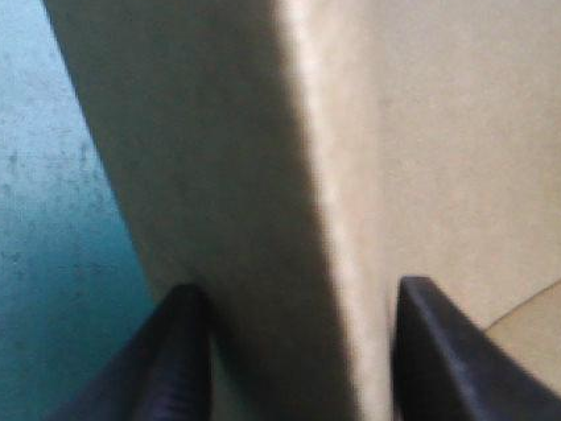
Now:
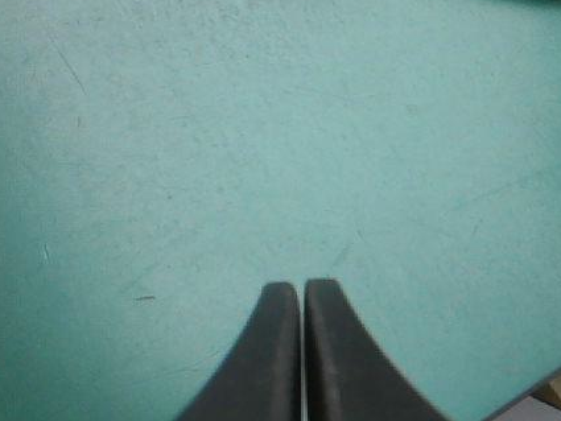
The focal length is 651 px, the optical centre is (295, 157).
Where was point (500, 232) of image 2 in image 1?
out of view
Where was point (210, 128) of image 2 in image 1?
out of view
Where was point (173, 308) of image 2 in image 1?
out of view
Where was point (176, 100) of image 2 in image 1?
out of view
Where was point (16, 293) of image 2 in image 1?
out of view
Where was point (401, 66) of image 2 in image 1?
out of view
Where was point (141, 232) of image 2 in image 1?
out of view
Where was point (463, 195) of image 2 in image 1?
out of view
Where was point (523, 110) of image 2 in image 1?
out of view
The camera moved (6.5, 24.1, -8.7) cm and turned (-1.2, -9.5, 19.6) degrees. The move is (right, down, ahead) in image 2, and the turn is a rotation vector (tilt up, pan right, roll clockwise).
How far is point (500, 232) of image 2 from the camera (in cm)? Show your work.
In image 1: out of view, so can't triangulate
Estimated depth: about 35.8 cm
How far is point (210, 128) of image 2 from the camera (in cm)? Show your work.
In image 1: out of view, so can't triangulate
Estimated depth: about 35.2 cm
